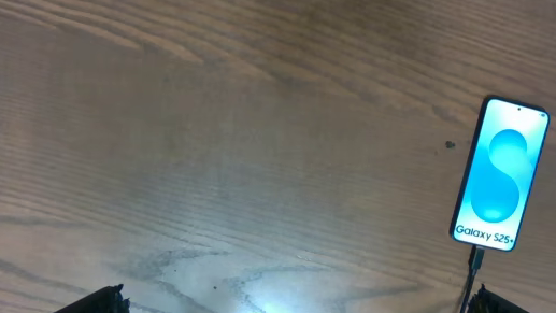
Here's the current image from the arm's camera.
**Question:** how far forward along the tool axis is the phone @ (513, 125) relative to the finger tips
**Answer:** Estimated 11.5 in.

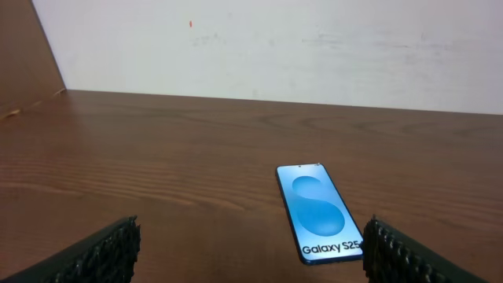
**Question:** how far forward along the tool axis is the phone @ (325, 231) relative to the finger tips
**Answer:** Estimated 5.7 in.

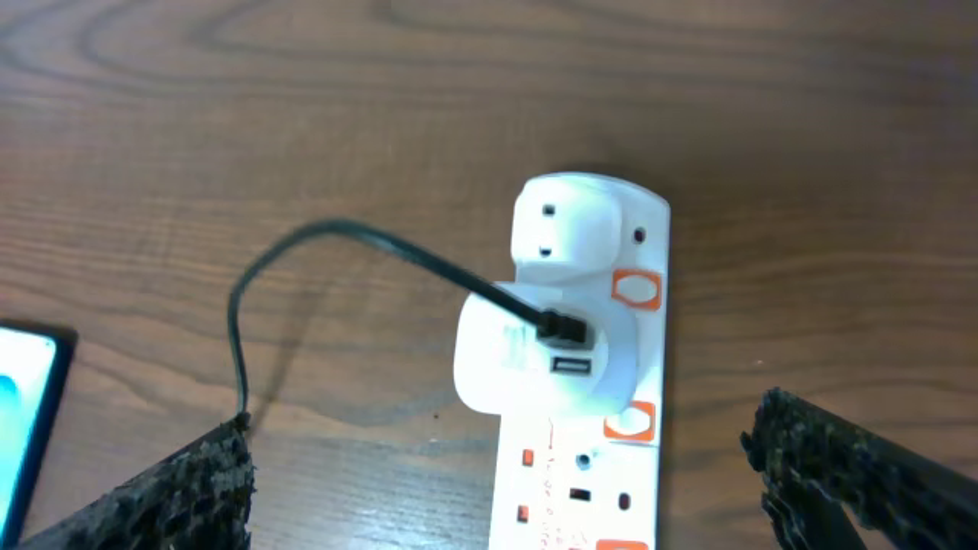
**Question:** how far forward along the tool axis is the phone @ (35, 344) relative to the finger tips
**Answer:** Estimated 7.2 in.

